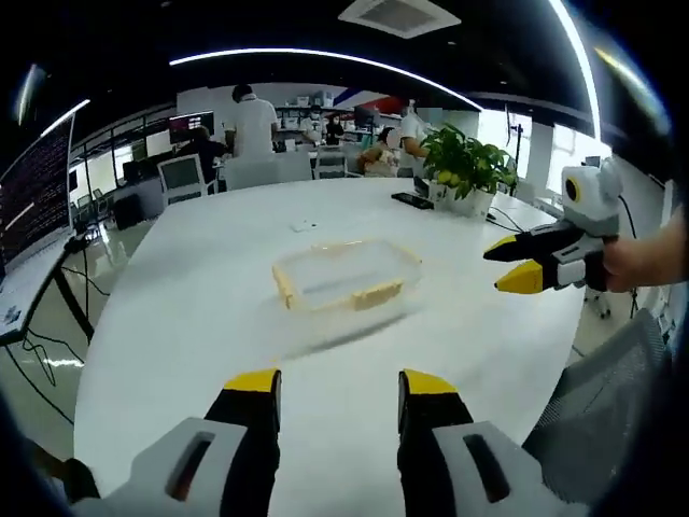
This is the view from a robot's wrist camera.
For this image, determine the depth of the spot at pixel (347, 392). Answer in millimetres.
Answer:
204 mm
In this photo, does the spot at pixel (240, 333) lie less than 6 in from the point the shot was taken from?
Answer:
no
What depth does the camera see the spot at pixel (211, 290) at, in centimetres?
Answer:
33 cm
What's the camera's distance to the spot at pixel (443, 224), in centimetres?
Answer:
64 cm
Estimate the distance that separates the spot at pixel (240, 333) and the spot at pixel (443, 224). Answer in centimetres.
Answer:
61 cm
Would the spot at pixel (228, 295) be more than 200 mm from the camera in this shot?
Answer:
yes
